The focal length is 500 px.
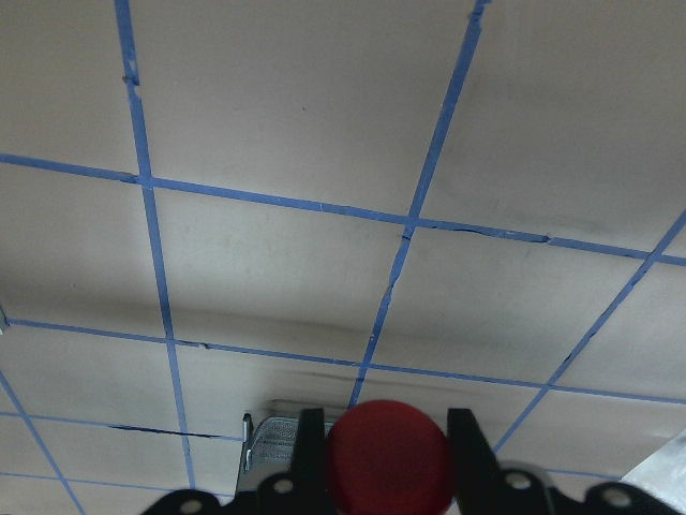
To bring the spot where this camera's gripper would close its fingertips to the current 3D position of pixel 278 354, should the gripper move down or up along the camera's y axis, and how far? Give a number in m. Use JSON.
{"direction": "down", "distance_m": 0.059}

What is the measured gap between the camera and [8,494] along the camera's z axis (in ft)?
3.161

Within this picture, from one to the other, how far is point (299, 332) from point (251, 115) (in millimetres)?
274

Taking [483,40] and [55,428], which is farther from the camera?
[55,428]

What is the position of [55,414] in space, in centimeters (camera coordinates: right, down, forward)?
(-43.2, 23.0, 73.6)

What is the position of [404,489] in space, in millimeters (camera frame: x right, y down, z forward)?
(15, 61, 131)

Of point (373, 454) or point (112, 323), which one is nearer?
point (373, 454)

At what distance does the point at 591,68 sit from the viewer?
354 mm

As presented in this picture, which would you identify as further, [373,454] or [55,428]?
[55,428]

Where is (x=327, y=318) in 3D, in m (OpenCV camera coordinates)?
(-0.021, 0.066, 0.560)

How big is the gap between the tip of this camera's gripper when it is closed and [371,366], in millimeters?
469

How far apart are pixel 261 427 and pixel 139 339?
0.722 ft

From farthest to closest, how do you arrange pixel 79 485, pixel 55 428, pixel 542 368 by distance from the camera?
1. pixel 79 485
2. pixel 55 428
3. pixel 542 368

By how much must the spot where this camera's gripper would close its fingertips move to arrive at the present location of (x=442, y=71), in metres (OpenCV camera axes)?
(0.057, -0.194, 0.200)

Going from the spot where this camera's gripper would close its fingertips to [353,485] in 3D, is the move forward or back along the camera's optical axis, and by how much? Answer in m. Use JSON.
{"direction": "back", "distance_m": 0.028}

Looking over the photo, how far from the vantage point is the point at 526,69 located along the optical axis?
0.356m

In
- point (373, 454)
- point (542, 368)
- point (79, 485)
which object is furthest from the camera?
point (79, 485)

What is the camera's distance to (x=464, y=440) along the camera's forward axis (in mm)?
135

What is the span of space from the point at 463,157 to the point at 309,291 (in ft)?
0.710

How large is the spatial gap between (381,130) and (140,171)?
209mm

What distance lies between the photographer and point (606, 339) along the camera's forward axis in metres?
0.569

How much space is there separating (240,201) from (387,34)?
7.55 inches

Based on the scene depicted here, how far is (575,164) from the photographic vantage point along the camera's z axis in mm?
410

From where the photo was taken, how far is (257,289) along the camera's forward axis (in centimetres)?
52.9

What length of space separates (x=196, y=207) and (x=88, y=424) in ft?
1.618

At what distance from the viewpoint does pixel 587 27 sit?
335 millimetres

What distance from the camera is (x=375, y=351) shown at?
1.971ft
